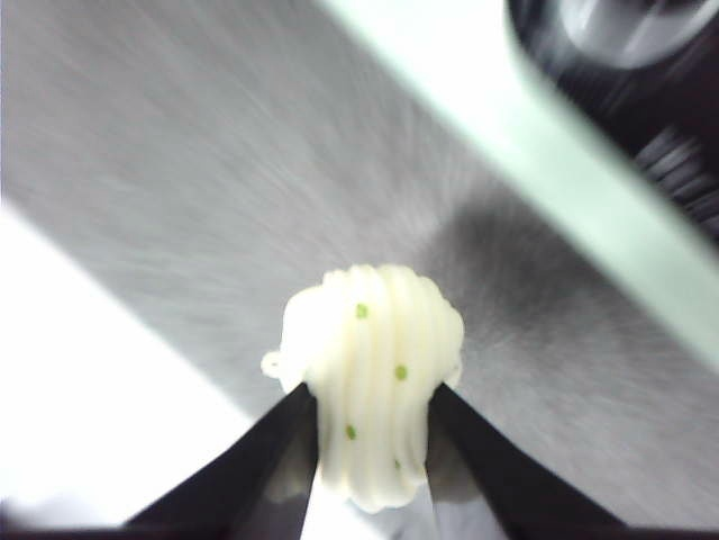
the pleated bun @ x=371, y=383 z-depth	0.107 m.
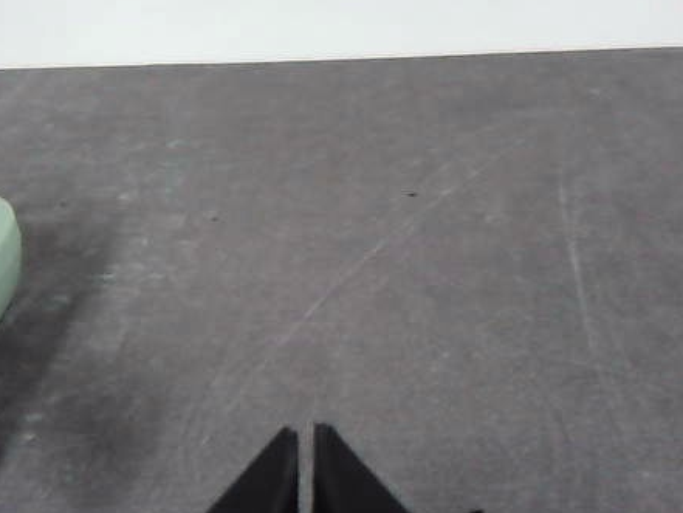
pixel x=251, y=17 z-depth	0.677 m.
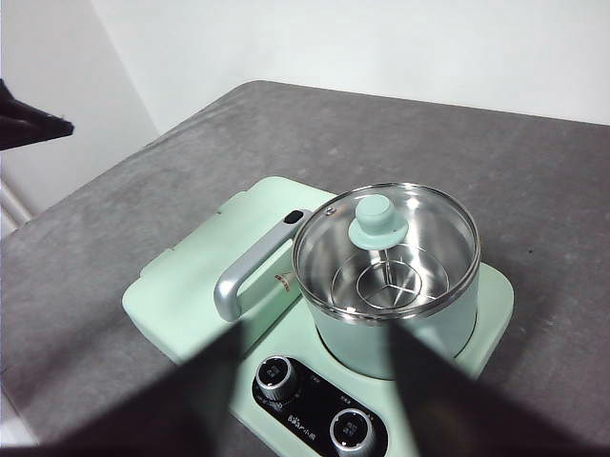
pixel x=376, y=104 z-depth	0.857 m.
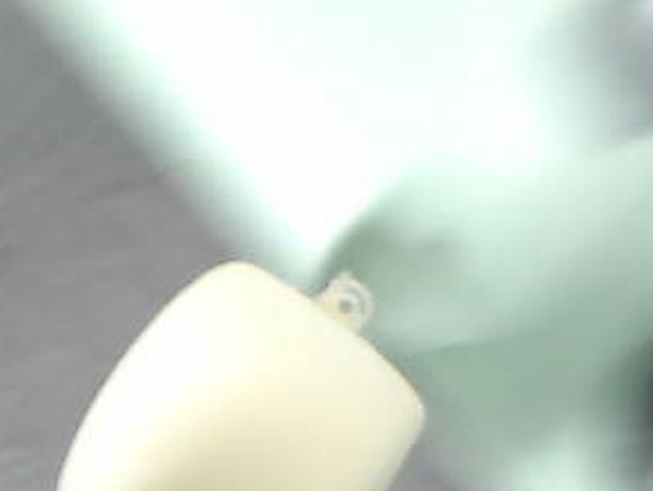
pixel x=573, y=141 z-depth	0.181 m.
